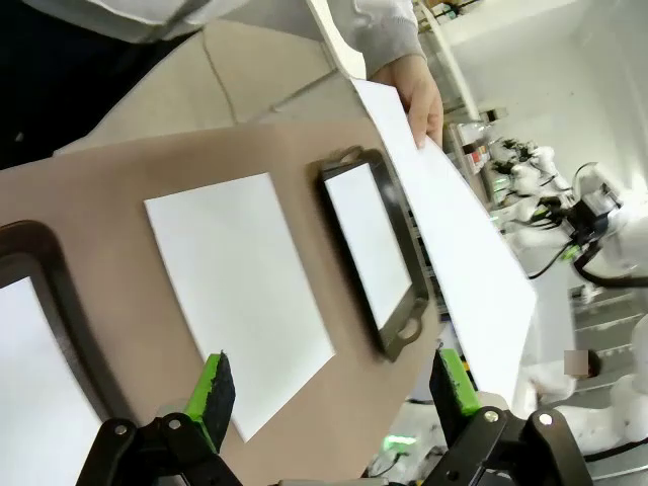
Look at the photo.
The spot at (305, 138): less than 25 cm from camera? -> no
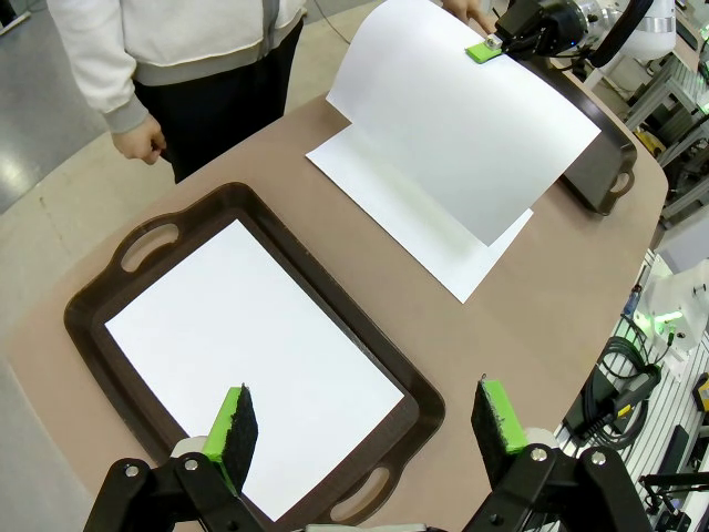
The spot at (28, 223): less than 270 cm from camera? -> yes
